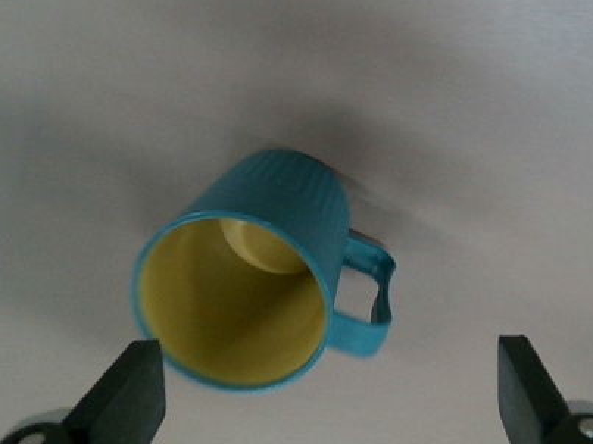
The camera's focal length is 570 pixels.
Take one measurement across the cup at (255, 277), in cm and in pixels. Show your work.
Real span ≈ 8.1 cm
Opposite edges: (199, 198), (315, 362)
Span in pixels = √((315 − 199)² + (362 − 198)²) = 201 px
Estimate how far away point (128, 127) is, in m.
0.311
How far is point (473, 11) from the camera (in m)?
0.277
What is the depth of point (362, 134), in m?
0.300
